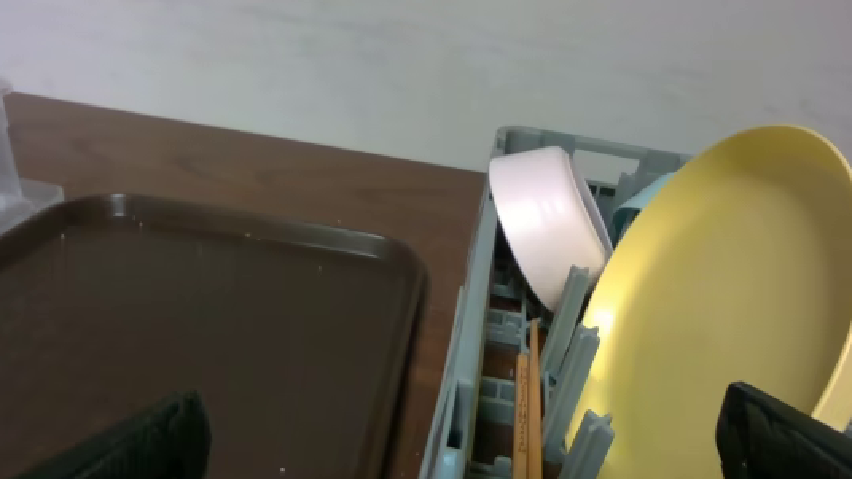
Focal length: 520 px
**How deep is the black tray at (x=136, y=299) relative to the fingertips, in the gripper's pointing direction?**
0.226 m ahead.

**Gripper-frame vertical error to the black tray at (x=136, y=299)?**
You'd move 0.108 m down.

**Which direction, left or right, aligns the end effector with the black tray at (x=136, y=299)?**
I'm going with left.

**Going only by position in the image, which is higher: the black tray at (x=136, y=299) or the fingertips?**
In the image, the black tray at (x=136, y=299) appears higher than the fingertips.

